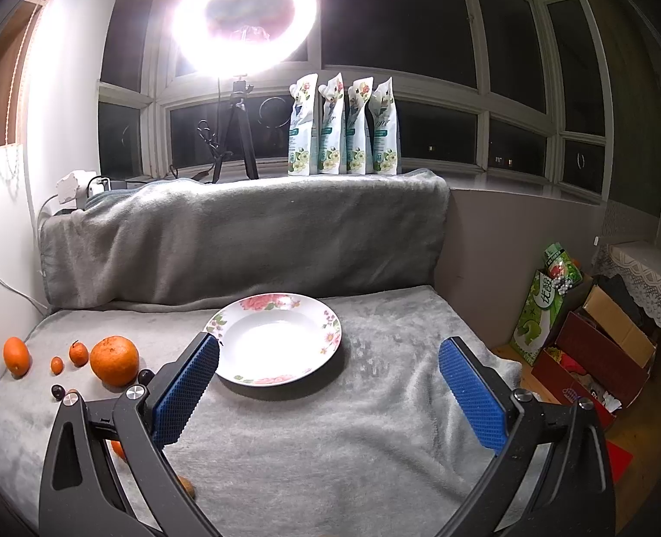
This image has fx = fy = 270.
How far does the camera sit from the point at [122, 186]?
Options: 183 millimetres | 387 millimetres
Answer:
387 millimetres
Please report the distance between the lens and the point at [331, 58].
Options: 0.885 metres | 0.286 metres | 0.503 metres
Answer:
0.885 metres
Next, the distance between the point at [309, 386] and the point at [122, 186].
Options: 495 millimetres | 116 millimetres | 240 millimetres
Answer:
495 millimetres
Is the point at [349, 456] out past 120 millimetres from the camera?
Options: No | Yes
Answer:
Yes
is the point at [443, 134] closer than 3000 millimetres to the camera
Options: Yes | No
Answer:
Yes
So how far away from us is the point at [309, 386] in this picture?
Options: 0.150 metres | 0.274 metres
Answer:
0.274 metres
